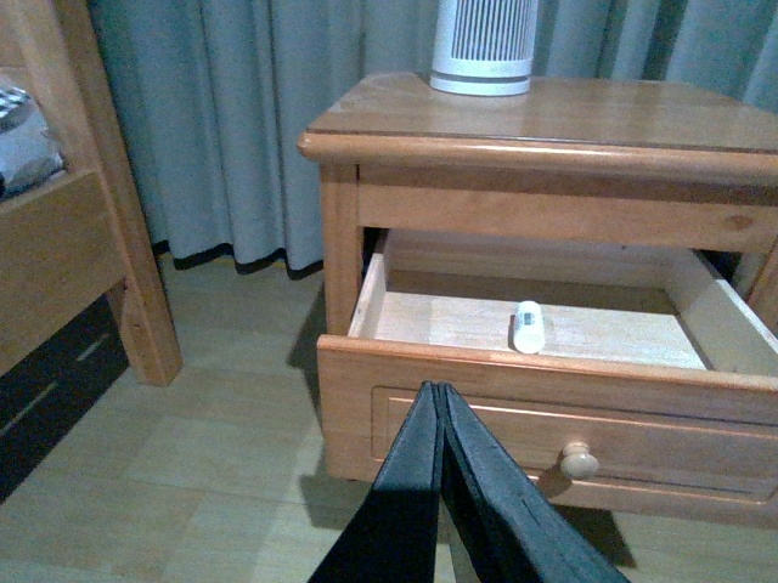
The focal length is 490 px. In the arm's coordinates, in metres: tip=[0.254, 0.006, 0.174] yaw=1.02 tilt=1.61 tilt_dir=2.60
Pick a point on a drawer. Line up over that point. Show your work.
Drawer: pixel (486, 402)
Going straight down, the gripper lands: below the image
Gap right in the image ≈ 0.063 m
Gap up in the image ≈ 0.183 m
Image right, in the arm's axes = (cos(yaw), sin(yaw)) = (cos(1.02), sin(1.02)) = (0.523, 0.852)
Image up, in the arm's axes = (-sin(yaw), cos(yaw)) = (-0.852, 0.523)
Move = gap right × image right + gap up × image up = 0.063 × (0.523, 0.852) + 0.183 × (-0.852, 0.523) = (-0.123, 0.149) m
Target = tip + move = (0.254, 0.006) + (-0.123, 0.149) = (0.131, 0.155) m
Length of the move = √((-0.123)² + 0.149²) = 0.193 m
Lined up before the move (within 0.02 m)? 0.193 ≥ 0.02, so no
